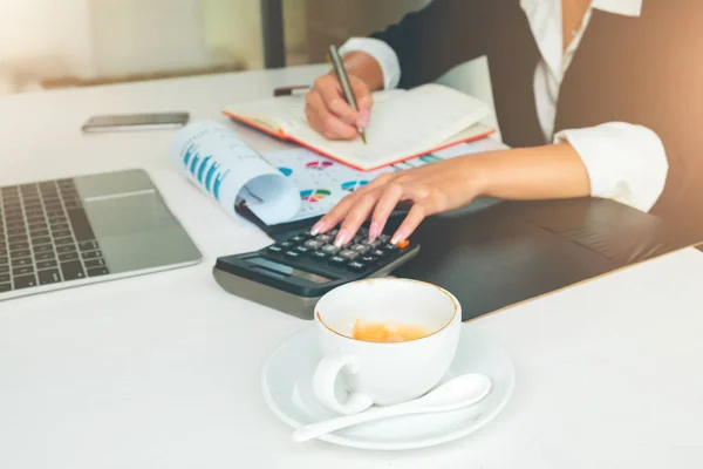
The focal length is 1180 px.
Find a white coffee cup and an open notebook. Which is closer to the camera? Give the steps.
White coffee cup: pixel (383, 358), depth ≈ 67.7 cm
Open notebook: pixel (384, 130), depth ≈ 122.8 cm
Compare the depths: 67.7 < 122.8
Closer to the camera: white coffee cup
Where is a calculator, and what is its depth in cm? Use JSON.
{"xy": [307, 267], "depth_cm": 85.7}
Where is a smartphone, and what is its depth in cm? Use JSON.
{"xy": [135, 122], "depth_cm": 135.3}
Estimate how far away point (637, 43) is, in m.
1.135
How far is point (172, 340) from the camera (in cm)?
80.5
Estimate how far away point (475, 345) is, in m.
0.754
